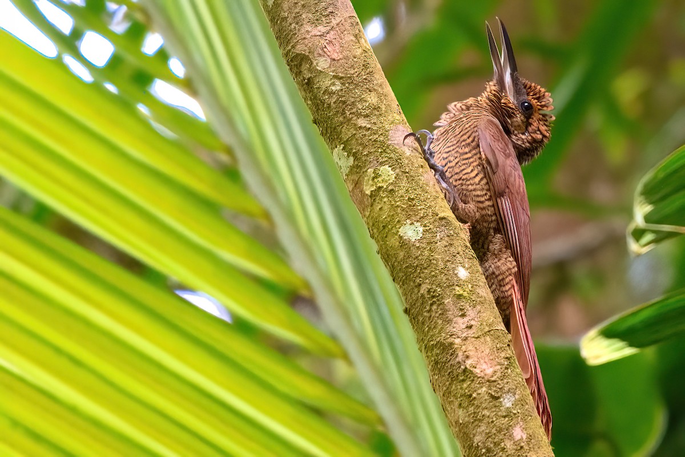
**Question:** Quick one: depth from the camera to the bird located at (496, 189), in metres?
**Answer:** 0.650 m

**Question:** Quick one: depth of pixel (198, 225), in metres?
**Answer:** 0.435 m

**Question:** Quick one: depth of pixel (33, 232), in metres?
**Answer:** 0.412 m

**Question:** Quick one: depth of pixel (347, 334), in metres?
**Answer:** 0.434 m

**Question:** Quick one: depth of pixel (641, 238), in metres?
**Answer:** 0.428 m

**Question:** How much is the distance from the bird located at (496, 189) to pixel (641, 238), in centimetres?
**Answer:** 22.6 cm

